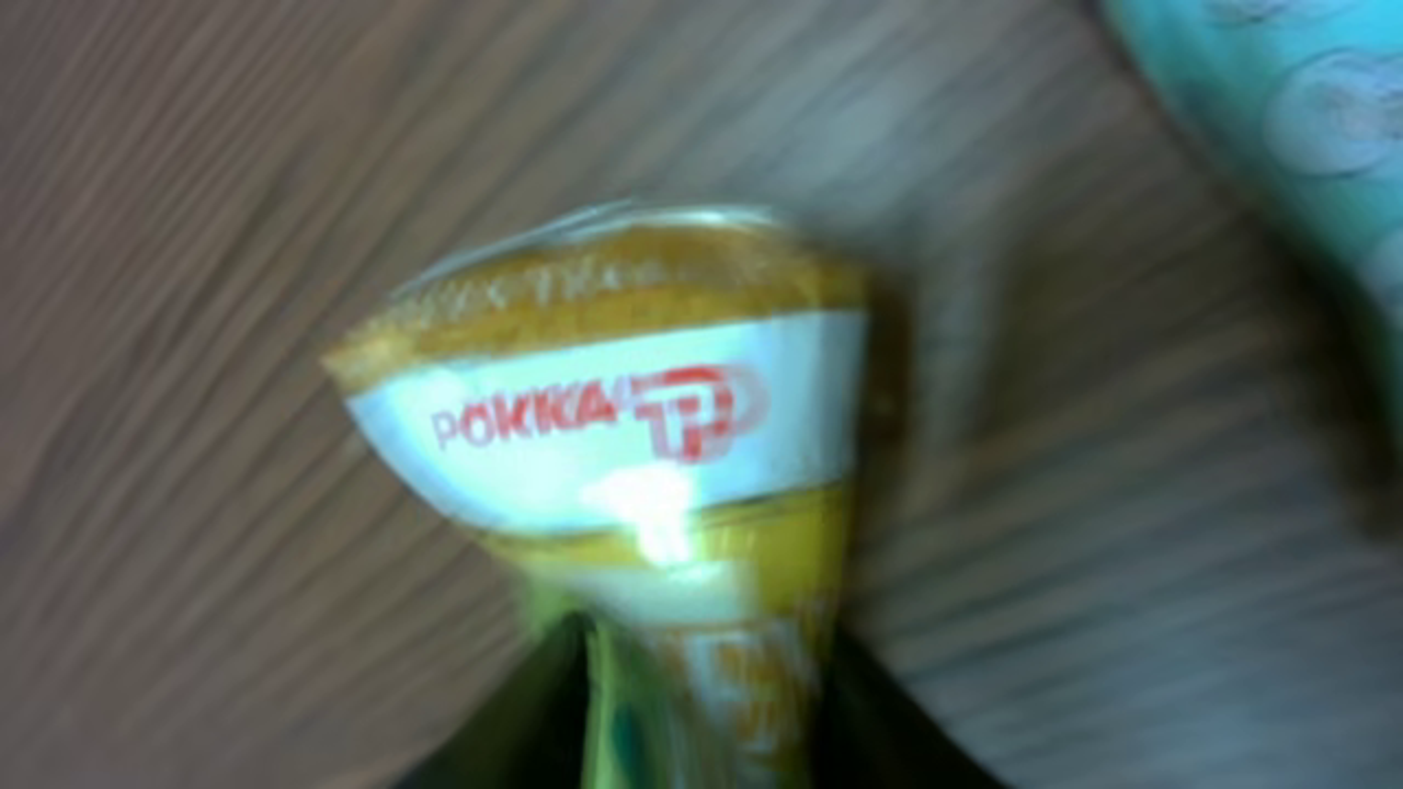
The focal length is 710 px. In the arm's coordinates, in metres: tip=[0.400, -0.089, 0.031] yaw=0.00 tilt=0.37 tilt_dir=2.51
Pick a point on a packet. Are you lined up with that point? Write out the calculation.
Packet: pixel (601, 380)
Where the gripper would land: (693, 651)
Error right in the image ≈ -0.005 m
Error up in the image ≈ 0.040 m
Image right, in the arm's axes = (cos(yaw), sin(yaw)) = (cos(0.00), sin(0.00)) = (1.000, 0.000)
Image up, in the arm's axes = (-sin(yaw), cos(yaw)) = (0.000, 1.000)
Move = error right · image right + error up · image up = -0.005 · (1.000, 0.000) + 0.040 · (0.000, 1.000) = (-0.005, 0.040) m
Goal = tip + move = (0.400, -0.089) + (-0.005, 0.040) = (0.395, -0.049) m
Distance to move = √((-0.005)² + 0.040²) = 0.040 m
Lined up (within 0.02 m)? 0.040 ≥ 0.02, so no
